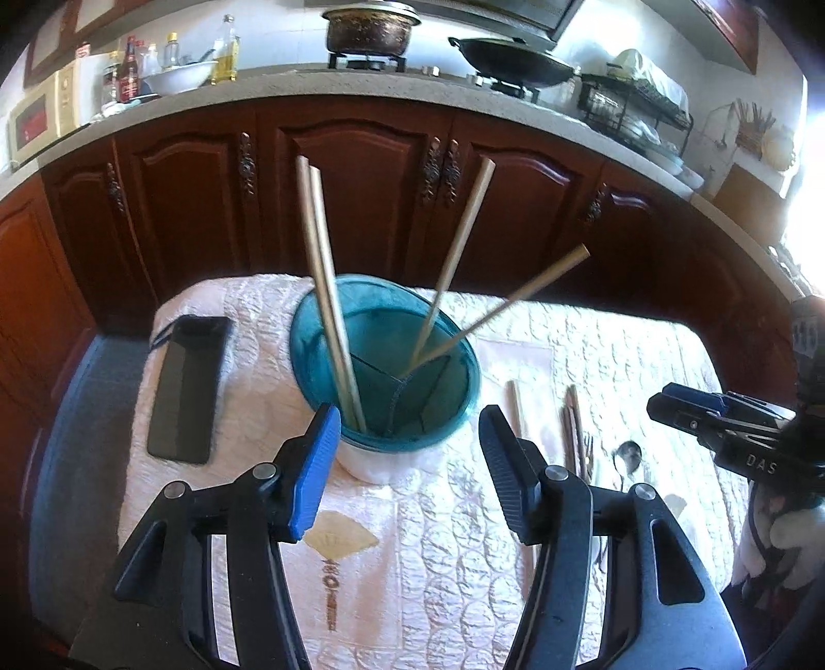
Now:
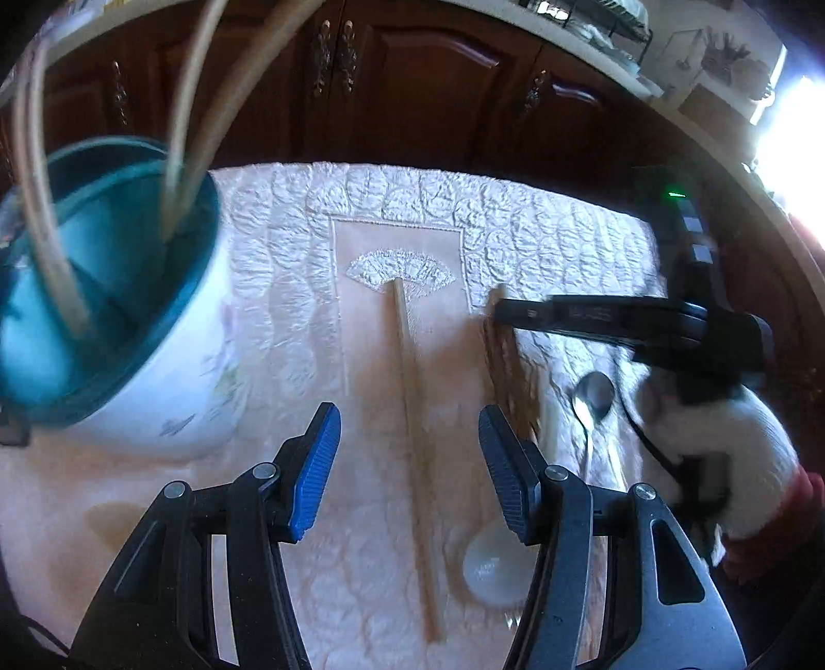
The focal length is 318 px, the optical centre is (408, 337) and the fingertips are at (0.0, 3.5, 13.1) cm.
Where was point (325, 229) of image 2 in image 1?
[473, 344]
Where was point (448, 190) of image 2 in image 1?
[546, 319]
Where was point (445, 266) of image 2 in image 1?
[541, 371]
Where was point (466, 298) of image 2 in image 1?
[553, 393]
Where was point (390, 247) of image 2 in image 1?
[510, 359]
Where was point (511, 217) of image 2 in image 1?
[583, 337]
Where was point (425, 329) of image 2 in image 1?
[530, 414]
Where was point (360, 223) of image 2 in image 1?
[493, 342]
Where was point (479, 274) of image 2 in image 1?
[561, 377]
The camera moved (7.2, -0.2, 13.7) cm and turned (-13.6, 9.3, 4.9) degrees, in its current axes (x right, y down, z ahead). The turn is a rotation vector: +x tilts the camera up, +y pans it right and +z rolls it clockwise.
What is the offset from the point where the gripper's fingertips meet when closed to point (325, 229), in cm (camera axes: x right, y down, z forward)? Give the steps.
Same point in image 1: (473, 344)
Lens distortion: too large to triangulate
Depth by eye ≈ 21.3 cm
Right of the camera ≈ -5.9 cm
Down from the camera ≈ -7.7 cm
From the fingertips = (right, down, depth) − fingertips = (-5.9, -7.7, 21.3) − (0.0, 3.5, 13.1) = (-5.9, -11.2, 8.2) cm
Would closing now pinch that exact spot? no
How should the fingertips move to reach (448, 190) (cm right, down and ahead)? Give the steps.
Same point in image 1: (546, 319)
Lens distortion: too large to triangulate
Depth by eye ≈ 23.9 cm
Right of the camera ≈ 3.3 cm
Down from the camera ≈ -12.0 cm
From the fingertips = (right, down, depth) − fingertips = (3.3, -12.0, 23.9) − (0.0, 3.5, 13.1) = (3.3, -15.5, 10.8) cm
Would closing now pinch that exact spot? no
